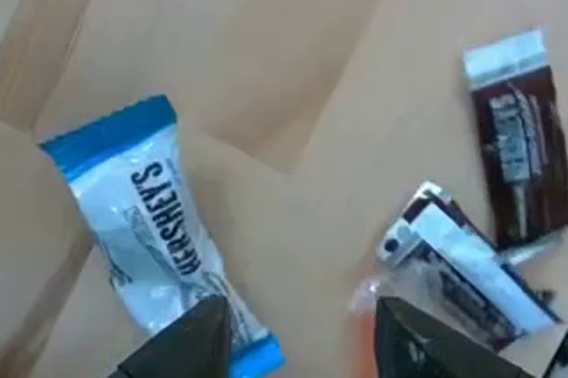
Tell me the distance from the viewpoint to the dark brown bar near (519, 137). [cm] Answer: 19.3 cm or so.
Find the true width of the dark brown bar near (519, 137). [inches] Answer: Close to 1.1 in.
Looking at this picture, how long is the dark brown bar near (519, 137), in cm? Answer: It's about 7.5 cm long.
